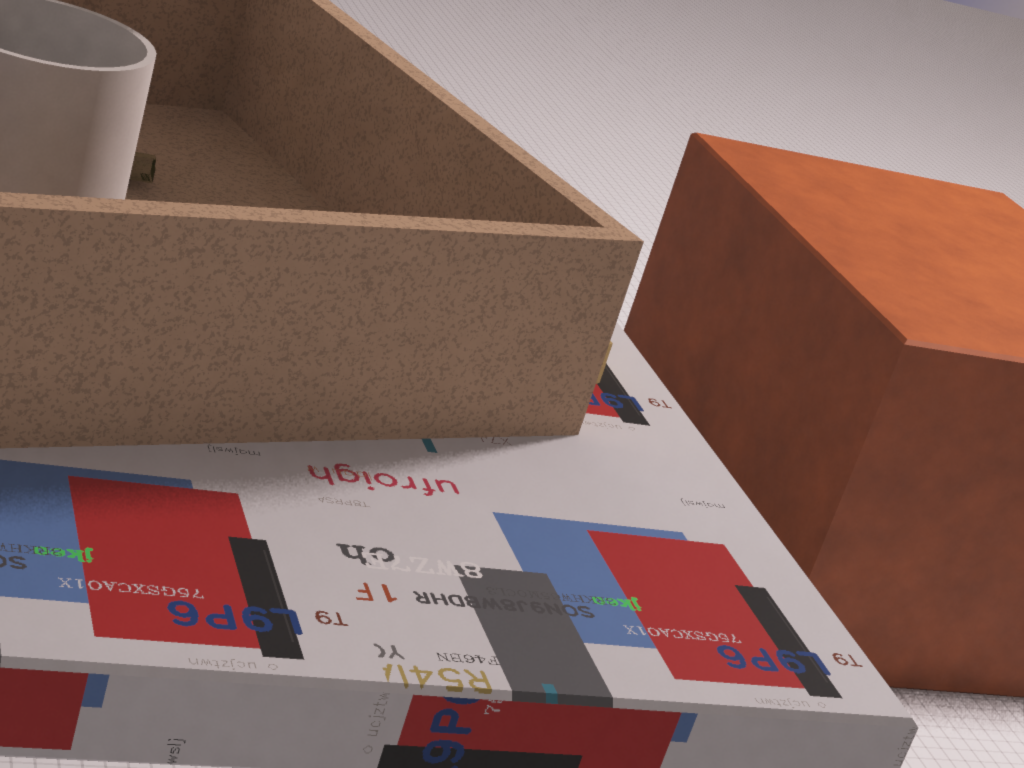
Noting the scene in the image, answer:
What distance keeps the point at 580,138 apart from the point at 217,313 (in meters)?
2.876

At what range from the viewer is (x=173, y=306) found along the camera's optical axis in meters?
0.547

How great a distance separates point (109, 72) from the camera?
60.5 cm

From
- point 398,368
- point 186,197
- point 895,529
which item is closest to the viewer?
point 398,368

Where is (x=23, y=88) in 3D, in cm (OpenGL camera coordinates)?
(-15.4, 9.3, -59.6)

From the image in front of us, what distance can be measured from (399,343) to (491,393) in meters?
0.046

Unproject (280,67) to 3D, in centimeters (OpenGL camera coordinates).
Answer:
(-10.0, 13.7, -81.6)

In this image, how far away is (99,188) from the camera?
62.6 cm

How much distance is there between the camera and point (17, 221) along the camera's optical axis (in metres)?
0.507

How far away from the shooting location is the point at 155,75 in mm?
835

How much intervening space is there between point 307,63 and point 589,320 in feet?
0.743

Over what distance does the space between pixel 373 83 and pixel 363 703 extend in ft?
1.097

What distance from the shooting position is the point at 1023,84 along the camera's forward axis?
511.1cm

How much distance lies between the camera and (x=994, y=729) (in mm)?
1896

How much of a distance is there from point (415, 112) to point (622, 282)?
138mm

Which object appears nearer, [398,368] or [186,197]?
[398,368]

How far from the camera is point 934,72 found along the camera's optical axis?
4903 mm

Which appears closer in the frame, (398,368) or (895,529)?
(398,368)

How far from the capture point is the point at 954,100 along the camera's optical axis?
4653 millimetres

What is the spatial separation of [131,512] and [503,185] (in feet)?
0.699

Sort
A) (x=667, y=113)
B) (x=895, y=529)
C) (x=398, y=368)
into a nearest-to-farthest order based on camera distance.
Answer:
(x=398, y=368) → (x=895, y=529) → (x=667, y=113)

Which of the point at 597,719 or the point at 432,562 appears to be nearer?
the point at 597,719

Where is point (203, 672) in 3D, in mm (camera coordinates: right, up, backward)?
(-77, -72, -471)
